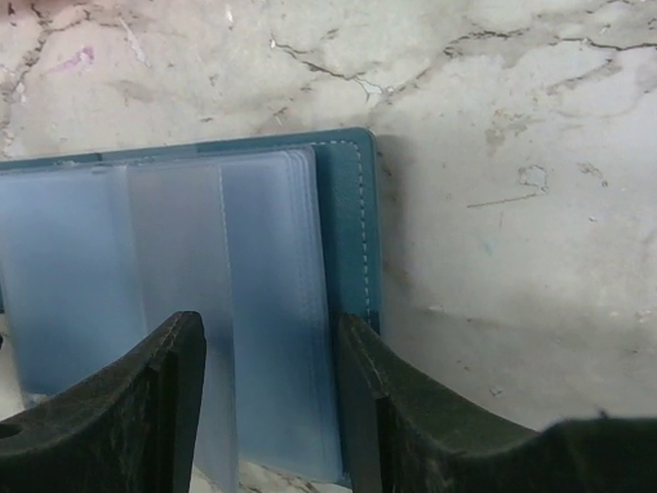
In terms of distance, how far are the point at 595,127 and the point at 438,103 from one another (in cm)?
3.8

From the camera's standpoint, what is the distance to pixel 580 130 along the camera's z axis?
5.48 inches

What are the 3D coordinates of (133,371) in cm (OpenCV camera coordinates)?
(-3.5, 2.2, 9.7)

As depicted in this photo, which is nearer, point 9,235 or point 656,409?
point 656,409

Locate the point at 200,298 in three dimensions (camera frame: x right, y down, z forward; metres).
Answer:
(-0.039, 0.016, 0.167)

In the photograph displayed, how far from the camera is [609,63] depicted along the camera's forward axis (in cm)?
13.4

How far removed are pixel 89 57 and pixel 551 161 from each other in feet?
0.492

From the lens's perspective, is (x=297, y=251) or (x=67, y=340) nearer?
(x=297, y=251)

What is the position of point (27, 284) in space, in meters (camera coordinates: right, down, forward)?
(-0.111, 0.014, 0.198)

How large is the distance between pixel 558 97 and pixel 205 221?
98 mm

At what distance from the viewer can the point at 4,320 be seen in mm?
223

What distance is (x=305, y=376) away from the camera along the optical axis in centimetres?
15.7

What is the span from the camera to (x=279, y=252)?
5.95 inches

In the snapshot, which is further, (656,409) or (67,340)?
(67,340)

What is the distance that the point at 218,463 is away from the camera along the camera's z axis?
0.591 ft

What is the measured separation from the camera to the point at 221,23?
16.7 centimetres

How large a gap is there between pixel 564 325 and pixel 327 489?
0.093 meters

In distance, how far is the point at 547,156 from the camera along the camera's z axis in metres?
0.143

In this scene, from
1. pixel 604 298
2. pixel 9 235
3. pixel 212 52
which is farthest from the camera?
pixel 9 235

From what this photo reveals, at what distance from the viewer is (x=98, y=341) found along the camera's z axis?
0.629ft

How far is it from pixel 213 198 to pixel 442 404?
0.315 feet

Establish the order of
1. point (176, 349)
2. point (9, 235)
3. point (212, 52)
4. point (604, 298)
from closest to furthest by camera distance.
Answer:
point (176, 349) < point (604, 298) < point (212, 52) < point (9, 235)

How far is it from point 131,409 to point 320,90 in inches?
4.21
